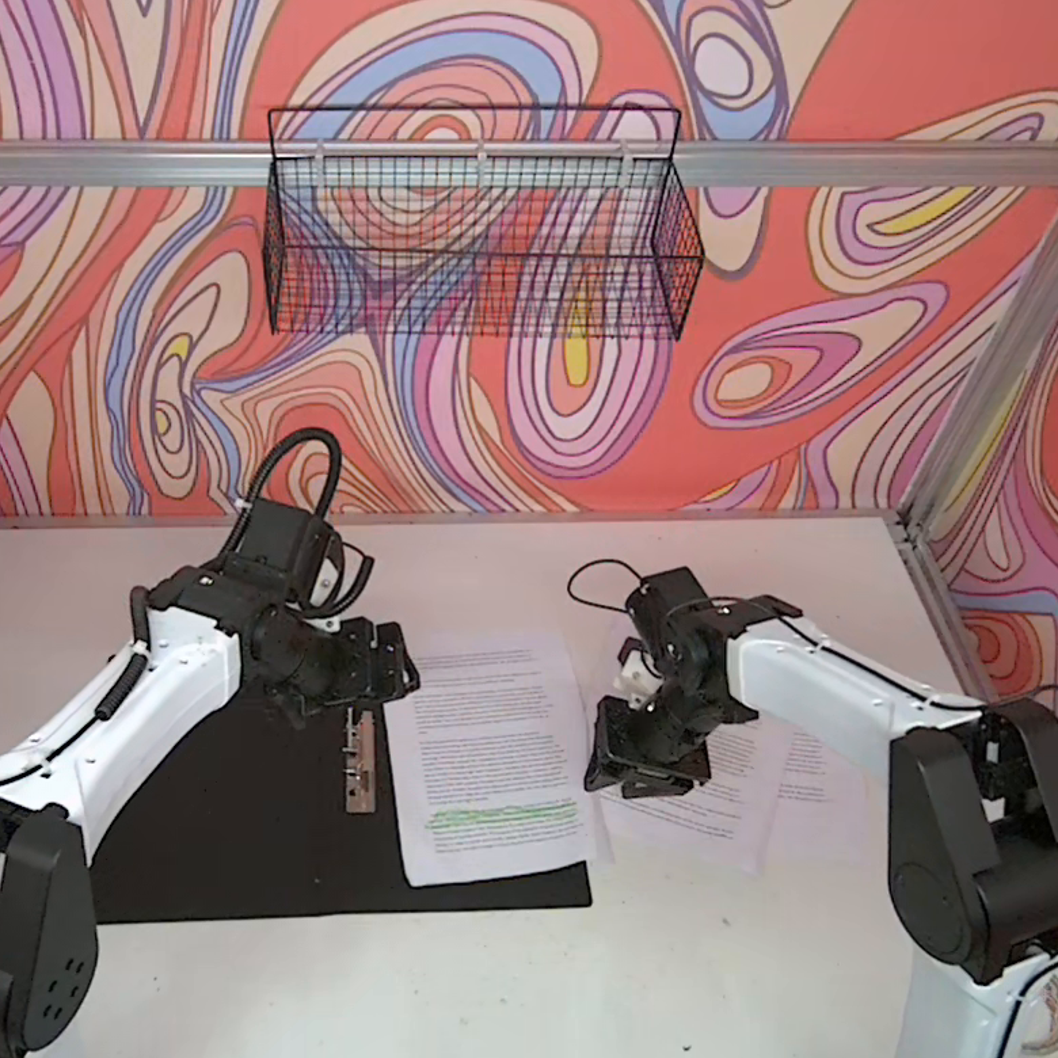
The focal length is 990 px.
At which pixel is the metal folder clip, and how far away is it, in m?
(358, 753), 1.005 m
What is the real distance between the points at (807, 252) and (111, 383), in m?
0.764
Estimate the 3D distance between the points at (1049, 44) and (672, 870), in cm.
80.2
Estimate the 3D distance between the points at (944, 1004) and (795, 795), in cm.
41.4
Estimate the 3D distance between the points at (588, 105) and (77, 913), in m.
0.822
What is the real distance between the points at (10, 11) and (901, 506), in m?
1.129
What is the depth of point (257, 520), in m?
0.718
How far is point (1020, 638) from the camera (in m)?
1.087
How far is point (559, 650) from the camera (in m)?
1.103
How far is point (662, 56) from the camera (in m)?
0.891
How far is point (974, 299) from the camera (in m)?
1.067
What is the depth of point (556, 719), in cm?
104.8
